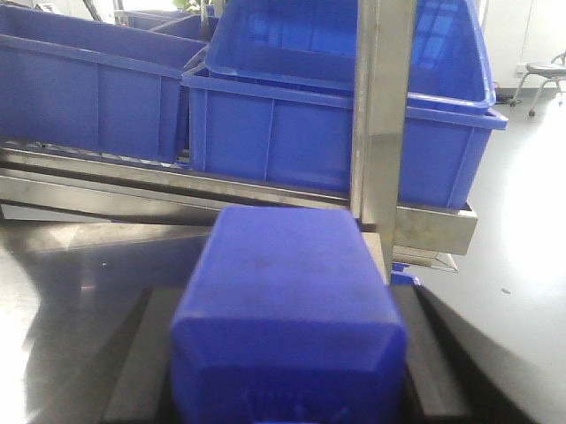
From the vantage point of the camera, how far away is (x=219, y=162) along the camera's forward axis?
68.7cm

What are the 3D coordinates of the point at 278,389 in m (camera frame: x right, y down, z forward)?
(-0.001, 0.033, 0.076)

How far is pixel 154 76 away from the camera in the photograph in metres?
0.69

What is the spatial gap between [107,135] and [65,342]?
1.320 ft

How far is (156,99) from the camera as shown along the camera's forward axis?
2.326 ft

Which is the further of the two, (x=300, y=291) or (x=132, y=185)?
(x=132, y=185)

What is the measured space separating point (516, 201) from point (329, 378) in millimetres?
2659

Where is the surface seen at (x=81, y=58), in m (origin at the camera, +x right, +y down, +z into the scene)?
(-0.306, -0.213, 0.673)

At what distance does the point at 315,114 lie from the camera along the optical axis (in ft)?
2.10

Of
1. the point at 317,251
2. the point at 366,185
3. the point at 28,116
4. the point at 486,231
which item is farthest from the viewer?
the point at 486,231

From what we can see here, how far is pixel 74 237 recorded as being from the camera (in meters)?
0.61

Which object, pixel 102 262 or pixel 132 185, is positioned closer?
pixel 102 262

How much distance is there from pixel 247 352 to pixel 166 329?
0.03m

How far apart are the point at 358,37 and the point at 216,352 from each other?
520mm

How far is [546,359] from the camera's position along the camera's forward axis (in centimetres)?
135.8

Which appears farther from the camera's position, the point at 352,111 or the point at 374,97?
the point at 352,111

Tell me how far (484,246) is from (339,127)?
160.1 centimetres

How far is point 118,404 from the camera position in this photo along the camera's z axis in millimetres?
72

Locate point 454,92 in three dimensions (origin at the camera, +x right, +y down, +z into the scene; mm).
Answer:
(298, -185, 768)

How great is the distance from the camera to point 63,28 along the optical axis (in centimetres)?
89.5

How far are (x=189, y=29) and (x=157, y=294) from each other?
109.7 centimetres

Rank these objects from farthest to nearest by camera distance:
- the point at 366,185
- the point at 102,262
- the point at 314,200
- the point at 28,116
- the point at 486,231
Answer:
the point at 486,231 > the point at 28,116 > the point at 314,200 > the point at 366,185 > the point at 102,262

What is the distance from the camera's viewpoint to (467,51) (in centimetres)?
73.5
